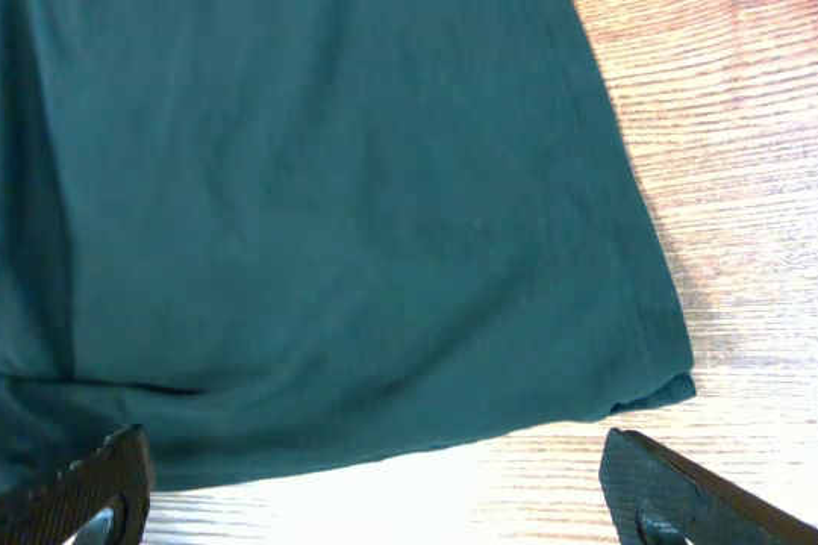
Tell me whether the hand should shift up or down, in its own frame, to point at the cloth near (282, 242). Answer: down
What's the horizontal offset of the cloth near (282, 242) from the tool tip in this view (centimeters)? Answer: left 5.9
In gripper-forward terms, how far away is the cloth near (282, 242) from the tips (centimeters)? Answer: 18.2
